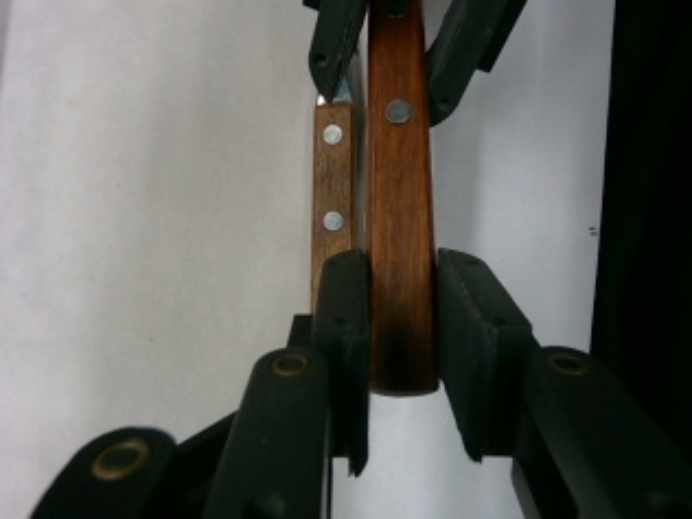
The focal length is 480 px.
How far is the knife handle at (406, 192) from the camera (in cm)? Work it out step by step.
Actual span ≈ 1.2 cm
Edges: (369, 194), (431, 192)
Span in pixels = √((431 - 369)² + (194 - 192)²) = 62 px
Depth = focal length × actual span / span in pixels = 480 × 1.2 / 62 = 9.3 cm
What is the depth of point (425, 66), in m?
0.101
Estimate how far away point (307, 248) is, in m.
0.158
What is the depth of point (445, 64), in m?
0.100
